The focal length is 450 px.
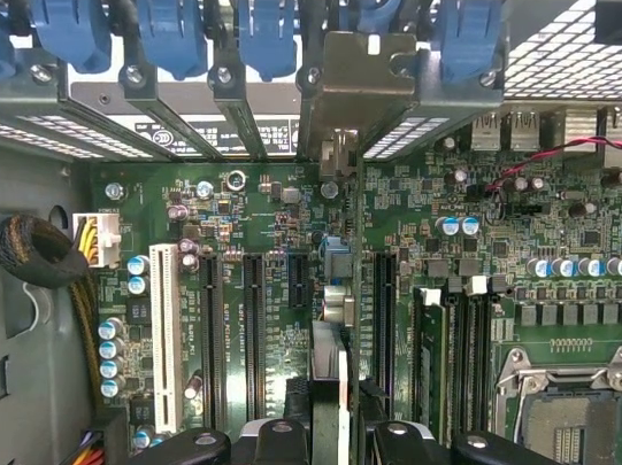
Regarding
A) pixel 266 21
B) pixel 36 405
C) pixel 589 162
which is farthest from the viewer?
pixel 589 162

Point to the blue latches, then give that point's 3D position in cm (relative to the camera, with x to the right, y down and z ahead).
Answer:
(267, 23), at (-0.9, -4.1, 9.1)

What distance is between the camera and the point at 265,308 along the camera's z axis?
0.705 feet

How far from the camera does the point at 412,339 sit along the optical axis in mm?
218

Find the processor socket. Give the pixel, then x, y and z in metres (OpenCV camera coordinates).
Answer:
(570, 412), at (0.131, 0.091, 0.221)

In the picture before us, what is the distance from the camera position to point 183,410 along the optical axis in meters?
0.211

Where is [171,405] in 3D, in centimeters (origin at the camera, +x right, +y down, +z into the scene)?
(-6.3, 7.9, 20.2)

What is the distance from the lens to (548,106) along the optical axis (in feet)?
0.617

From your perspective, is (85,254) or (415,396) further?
(415,396)

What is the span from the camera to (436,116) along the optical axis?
118mm

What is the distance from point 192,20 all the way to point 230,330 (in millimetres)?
152

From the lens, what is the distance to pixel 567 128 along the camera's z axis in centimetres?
19.2

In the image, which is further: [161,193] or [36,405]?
[161,193]

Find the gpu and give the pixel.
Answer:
(333,367)

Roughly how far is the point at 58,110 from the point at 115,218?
9.9 centimetres

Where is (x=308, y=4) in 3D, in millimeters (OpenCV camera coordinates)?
(0, -49, 98)

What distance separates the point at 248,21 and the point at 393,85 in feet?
0.112

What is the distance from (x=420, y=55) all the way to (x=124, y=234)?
159 mm

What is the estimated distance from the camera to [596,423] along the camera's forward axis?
0.729 ft

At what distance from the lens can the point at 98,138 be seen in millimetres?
152
